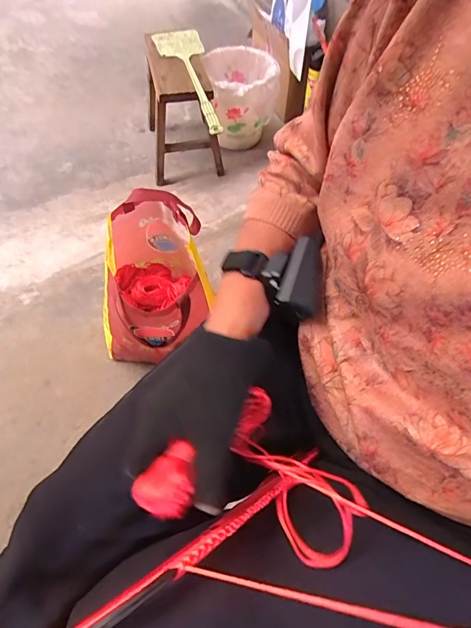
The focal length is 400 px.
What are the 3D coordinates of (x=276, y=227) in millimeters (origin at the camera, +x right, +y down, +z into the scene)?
(38, -80, 368)

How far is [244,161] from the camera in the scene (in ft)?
4.121

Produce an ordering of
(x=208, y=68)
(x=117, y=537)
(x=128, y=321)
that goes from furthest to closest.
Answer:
(x=208, y=68) > (x=128, y=321) > (x=117, y=537)

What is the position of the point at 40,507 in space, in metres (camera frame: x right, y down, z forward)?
(-0.175, 0.174, 0.357)

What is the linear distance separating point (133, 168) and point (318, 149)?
1012 millimetres

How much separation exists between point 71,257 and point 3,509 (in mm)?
593

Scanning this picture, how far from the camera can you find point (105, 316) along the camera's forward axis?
0.792 metres

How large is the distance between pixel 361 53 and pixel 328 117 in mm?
62

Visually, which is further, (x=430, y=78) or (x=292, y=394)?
(x=292, y=394)

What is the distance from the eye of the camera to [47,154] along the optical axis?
120.9 cm

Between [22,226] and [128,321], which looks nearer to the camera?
[128,321]

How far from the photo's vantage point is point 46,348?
0.908m

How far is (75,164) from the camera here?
1182 mm

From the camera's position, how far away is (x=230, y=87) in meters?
1.017

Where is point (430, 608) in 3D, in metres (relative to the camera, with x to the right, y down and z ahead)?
(0.148, 0.224, 0.303)

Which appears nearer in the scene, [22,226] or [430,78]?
[430,78]

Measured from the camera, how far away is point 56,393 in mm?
864

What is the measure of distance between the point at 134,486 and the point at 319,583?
17.8 cm

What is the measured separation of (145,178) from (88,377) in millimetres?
636

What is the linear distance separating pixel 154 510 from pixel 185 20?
5.835 feet

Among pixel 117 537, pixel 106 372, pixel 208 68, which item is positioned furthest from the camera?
pixel 208 68

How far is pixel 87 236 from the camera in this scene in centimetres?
108.1

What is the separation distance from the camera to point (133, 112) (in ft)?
4.308
